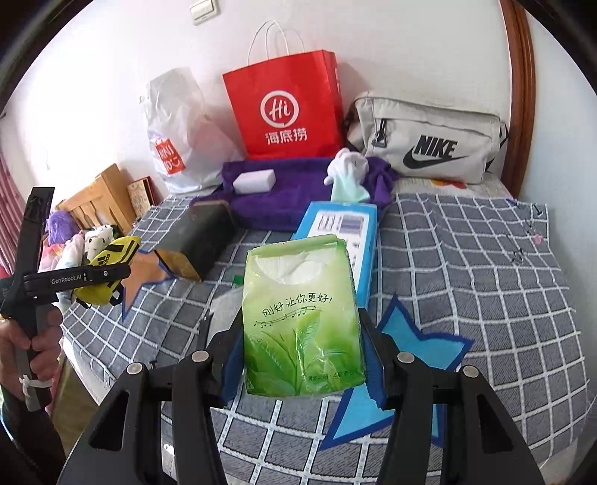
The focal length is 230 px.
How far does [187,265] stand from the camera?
292 millimetres

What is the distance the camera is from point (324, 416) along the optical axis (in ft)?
0.547

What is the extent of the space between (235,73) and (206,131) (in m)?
0.155

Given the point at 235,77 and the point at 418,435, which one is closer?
the point at 418,435

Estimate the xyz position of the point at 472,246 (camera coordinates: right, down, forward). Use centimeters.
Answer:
(24.9, -1.1, 27.1)

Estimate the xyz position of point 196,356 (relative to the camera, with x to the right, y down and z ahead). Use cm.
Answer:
(-3.9, 3.7, 7.2)

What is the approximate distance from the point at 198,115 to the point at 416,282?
542 millimetres

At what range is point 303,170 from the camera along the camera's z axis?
19.05 inches

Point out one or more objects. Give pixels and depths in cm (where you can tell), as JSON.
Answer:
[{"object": "green tissue pack", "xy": [298, 321], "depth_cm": 9.4}, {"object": "blue star mat", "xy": [418, 350]}]

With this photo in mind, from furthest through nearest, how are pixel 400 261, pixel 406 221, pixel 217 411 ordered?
pixel 406 221
pixel 400 261
pixel 217 411

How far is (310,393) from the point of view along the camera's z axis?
0.262ft

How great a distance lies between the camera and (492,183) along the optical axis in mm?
387

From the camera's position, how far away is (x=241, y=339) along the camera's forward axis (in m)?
0.090

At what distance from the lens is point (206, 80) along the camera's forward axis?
0.470 m

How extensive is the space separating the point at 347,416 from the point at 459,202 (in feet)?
1.276

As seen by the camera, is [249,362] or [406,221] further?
[406,221]

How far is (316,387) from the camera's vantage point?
3.17 inches

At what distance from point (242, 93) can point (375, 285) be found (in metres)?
0.466
